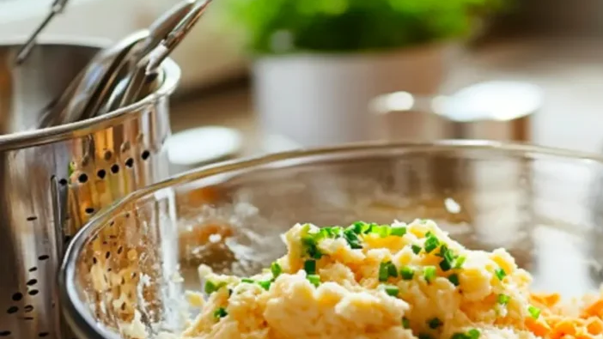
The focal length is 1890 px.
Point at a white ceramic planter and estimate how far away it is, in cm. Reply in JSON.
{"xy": [340, 90], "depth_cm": 111.4}
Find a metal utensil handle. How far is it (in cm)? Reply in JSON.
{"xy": [163, 51], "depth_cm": 71.2}
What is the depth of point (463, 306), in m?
0.662
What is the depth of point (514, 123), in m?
1.046
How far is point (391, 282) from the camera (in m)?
0.658
